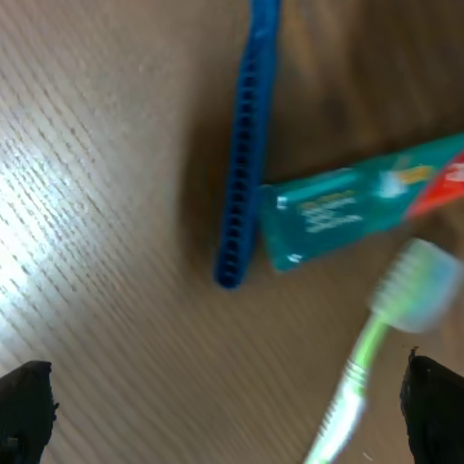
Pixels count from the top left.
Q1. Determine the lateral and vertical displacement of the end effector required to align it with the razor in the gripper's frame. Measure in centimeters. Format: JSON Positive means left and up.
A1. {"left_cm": -1.0, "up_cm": 3.4}

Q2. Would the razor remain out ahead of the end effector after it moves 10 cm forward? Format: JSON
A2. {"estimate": false}

